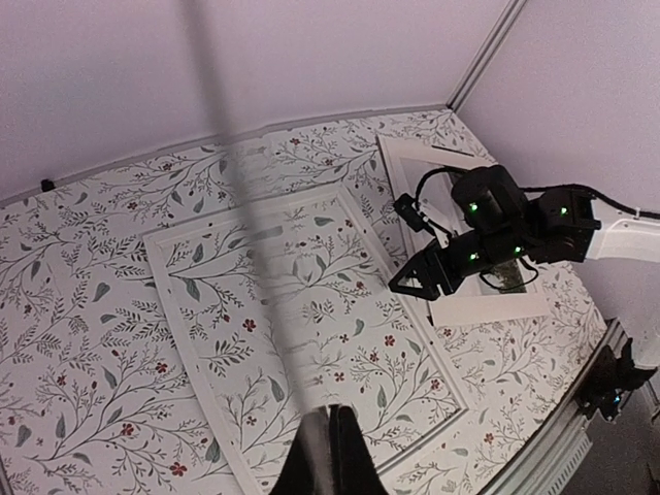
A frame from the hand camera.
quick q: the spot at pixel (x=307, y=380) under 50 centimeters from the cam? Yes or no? Yes.
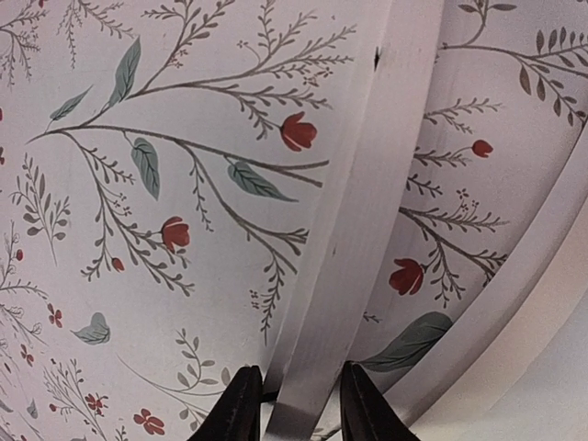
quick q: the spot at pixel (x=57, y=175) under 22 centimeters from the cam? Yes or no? Yes.
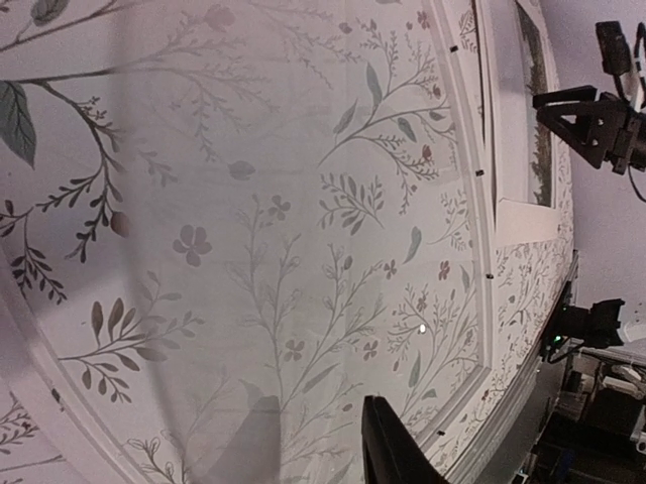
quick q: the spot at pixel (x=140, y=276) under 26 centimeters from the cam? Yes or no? Yes.
